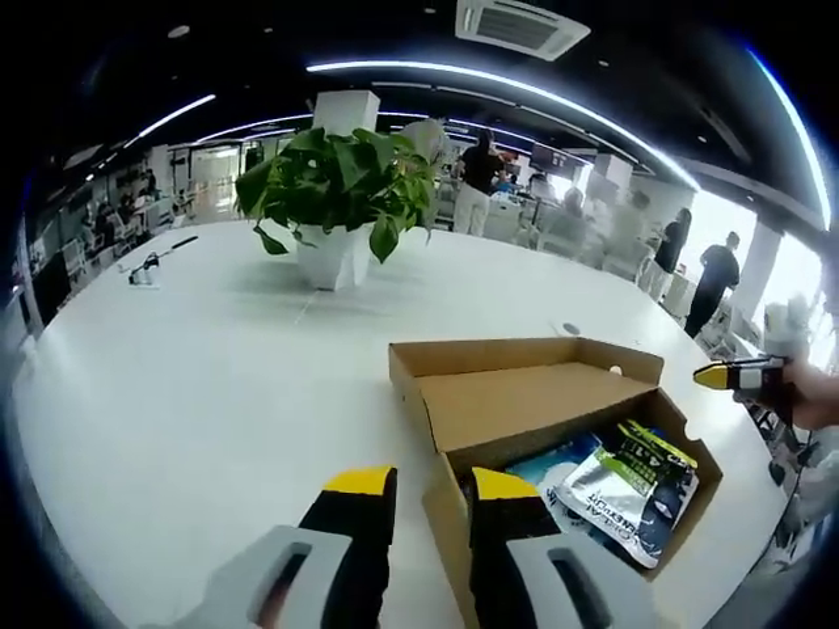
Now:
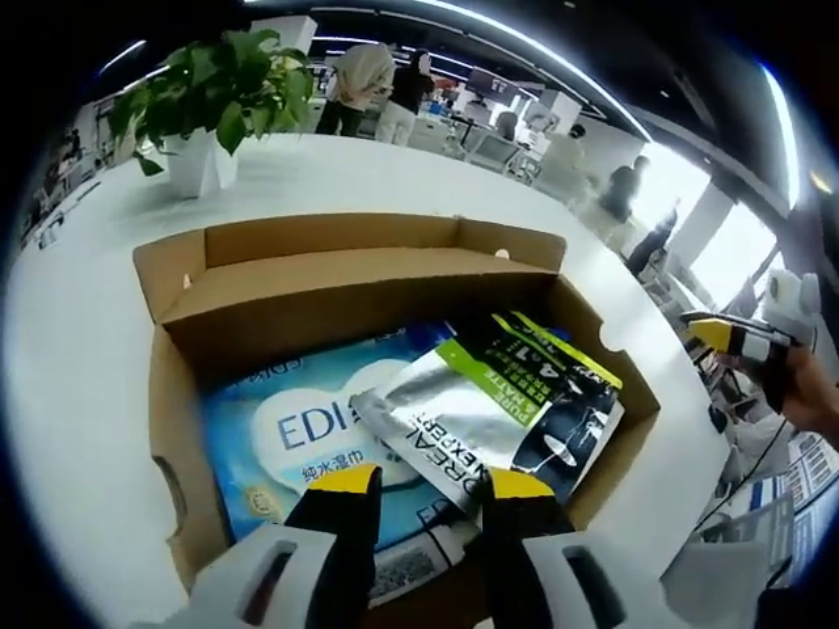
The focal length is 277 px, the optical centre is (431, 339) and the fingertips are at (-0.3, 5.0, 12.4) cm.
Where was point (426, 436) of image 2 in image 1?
[596, 508]
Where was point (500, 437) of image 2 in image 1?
[633, 504]
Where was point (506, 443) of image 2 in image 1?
[636, 508]
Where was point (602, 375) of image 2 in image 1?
[684, 460]
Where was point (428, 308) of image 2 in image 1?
[584, 427]
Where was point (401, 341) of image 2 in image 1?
[570, 449]
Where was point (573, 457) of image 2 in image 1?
[670, 513]
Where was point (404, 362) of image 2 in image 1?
[575, 464]
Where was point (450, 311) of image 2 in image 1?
[596, 426]
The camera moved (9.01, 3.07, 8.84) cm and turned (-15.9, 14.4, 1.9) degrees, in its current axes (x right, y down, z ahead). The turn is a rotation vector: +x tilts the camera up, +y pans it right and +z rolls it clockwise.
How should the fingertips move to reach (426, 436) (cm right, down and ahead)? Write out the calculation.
Same point in image 1: (596, 508)
Lens distortion: too large to triangulate
Estimated depth ≈ 13.1 cm
Right of the camera ≈ -0.3 cm
Down from the camera ≈ 4.8 cm
From the fingertips = (right, down, depth) - fingertips = (-0.3, 4.8, 13.1) - (-0.3, 5.0, 12.4) = (0.0, -0.2, 0.7) cm
Between the fingers? maybe
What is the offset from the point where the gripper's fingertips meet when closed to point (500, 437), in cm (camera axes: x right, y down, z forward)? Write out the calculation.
Same point in image 1: (633, 504)
Lens distortion: too large to triangulate
Estimated depth ≈ 13.6 cm
Right of the camera ≈ 3.6 cm
Down from the camera ≈ 5.1 cm
From the fingertips = (right, down, depth) - fingertips = (3.6, 5.1, 13.6) - (-0.3, 5.0, 12.4) = (3.9, 0.1, 1.2) cm
Between the fingers? maybe
